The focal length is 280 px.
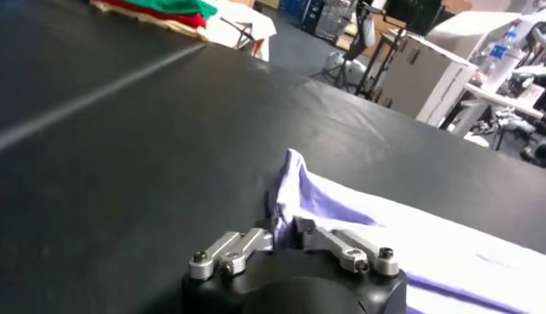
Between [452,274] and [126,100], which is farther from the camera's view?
[126,100]

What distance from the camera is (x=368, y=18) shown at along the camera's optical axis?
10.643ft

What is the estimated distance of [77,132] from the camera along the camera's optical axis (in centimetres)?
24.7

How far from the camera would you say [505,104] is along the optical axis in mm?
1237

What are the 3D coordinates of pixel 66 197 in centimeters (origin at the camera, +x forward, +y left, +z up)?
(19.3, 14.4, -2.8)

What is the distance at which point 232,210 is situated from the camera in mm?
232

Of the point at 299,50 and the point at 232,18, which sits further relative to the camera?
the point at 299,50

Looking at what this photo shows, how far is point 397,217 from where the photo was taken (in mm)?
275

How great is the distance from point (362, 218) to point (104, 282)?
216mm

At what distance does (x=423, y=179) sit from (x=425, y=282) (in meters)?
0.179

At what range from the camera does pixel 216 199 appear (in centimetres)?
23.6

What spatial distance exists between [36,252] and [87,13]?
49.1 centimetres

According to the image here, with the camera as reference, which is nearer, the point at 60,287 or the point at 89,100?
the point at 60,287

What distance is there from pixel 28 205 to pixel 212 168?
135mm

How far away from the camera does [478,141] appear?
259.9cm

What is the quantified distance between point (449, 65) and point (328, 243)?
1264mm

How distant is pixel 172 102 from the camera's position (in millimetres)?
339

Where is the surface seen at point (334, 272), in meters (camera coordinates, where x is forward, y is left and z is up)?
(0.156, -0.034, -0.064)

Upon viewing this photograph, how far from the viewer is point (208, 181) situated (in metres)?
0.250

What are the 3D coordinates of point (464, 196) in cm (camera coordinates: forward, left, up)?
(38.0, -26.2, -5.4)

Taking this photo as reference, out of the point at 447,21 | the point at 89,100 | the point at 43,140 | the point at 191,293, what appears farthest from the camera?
the point at 447,21

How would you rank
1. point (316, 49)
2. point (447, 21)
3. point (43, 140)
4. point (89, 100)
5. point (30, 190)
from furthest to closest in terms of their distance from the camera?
point (316, 49) → point (447, 21) → point (89, 100) → point (43, 140) → point (30, 190)

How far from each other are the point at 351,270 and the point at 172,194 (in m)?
0.146
